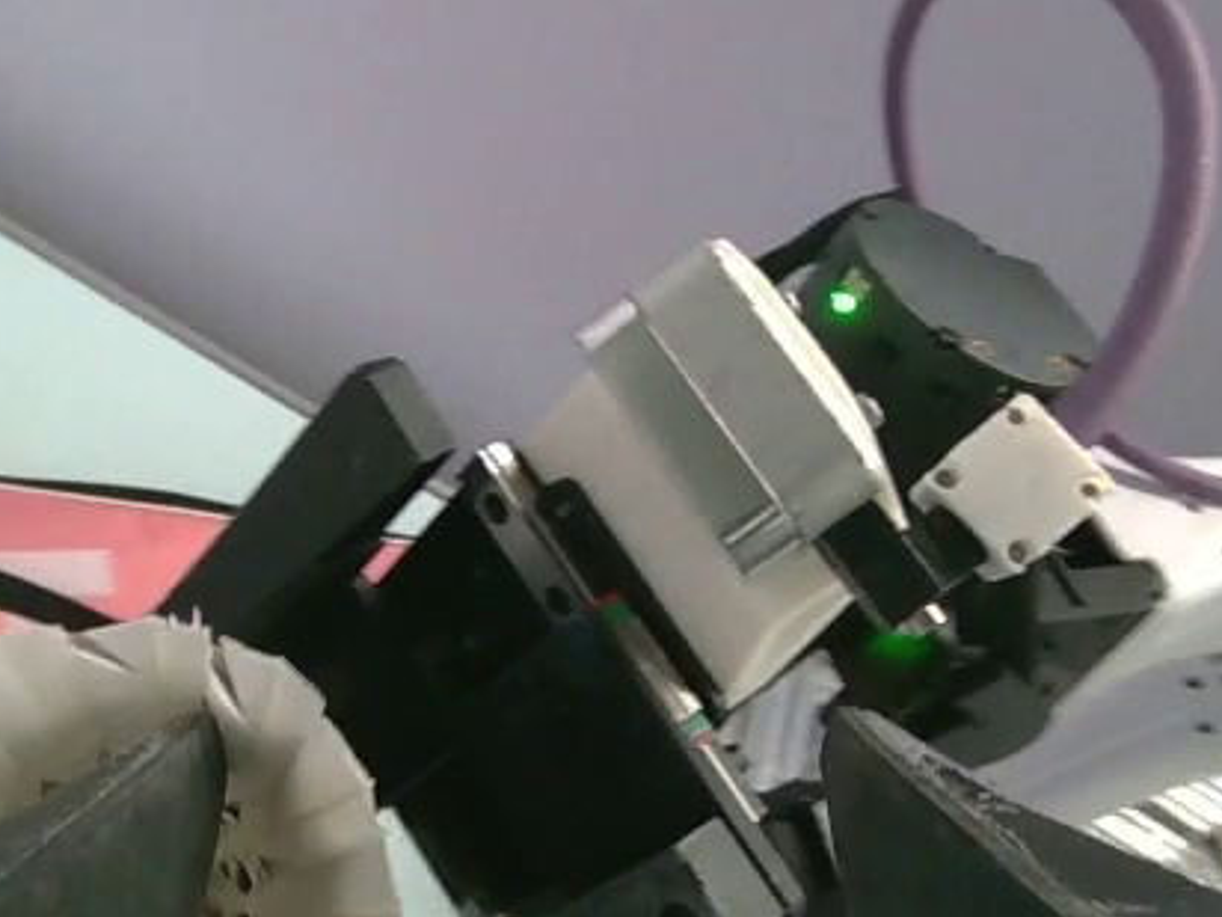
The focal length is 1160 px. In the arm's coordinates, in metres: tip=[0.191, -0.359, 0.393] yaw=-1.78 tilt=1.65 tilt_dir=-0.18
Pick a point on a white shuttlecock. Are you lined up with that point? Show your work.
White shuttlecock: at (271, 891)
Where the gripper would land, going straight down: below the picture
Offset right in the picture ≈ -0.023 m
Offset up in the picture ≈ -0.018 m (measured parallel to the ground, though from here the point appears above the landing spot)
Picture right, in the arm's axes = (cos(yaw), sin(yaw)) = (cos(-1.78), sin(-1.78)) = (-0.208, -0.978)
Picture up, in the arm's axes = (-sin(yaw), cos(yaw)) = (0.978, -0.208)
Move = offset right · picture right + offset up · picture up = -0.023 · (-0.208, -0.978) + (-0.018) · (0.978, -0.208) = (-0.013, 0.026) m
New position = tip + move = (0.191, -0.359) + (-0.013, 0.026) = (0.178, -0.333) m
Length of the move = √((-0.013)² + 0.026²) = 0.029 m
Lined up (within 0.02 m)? 0.029 ≥ 0.02, so no
